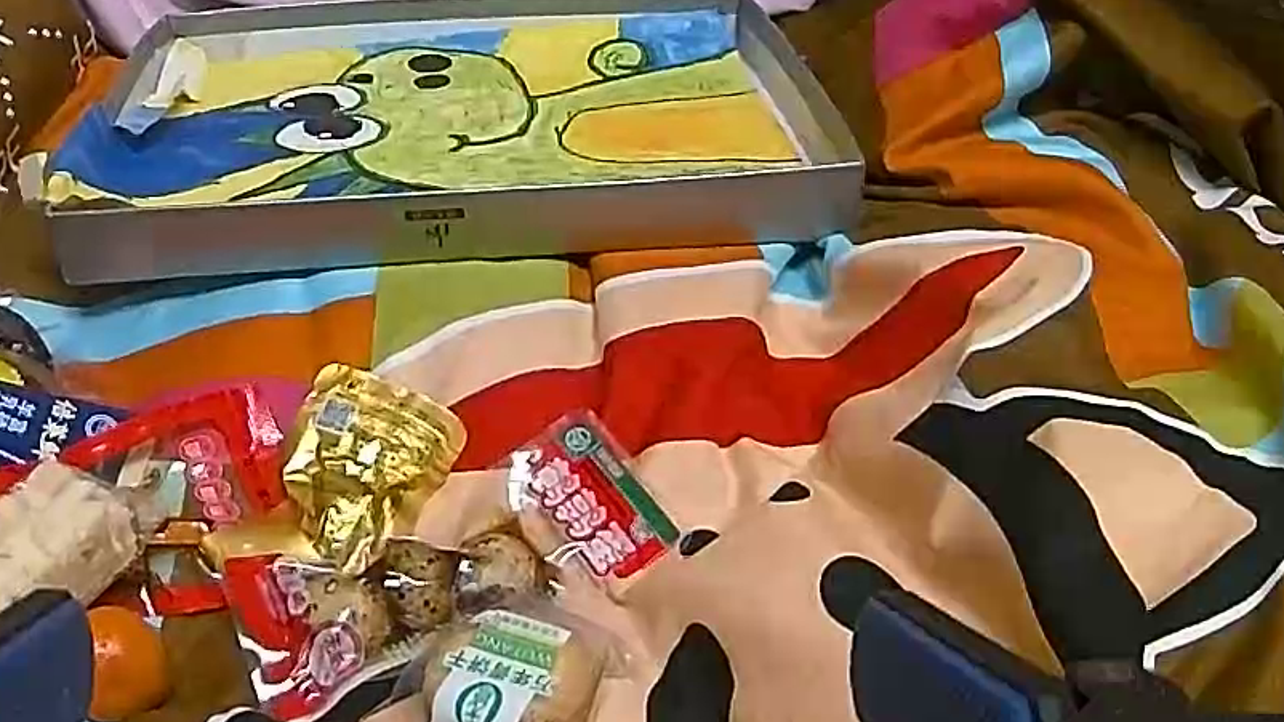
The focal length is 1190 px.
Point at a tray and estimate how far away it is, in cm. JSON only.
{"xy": [529, 124], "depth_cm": 60.3}
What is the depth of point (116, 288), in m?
0.533
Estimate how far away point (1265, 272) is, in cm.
39.6
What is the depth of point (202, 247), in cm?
48.8
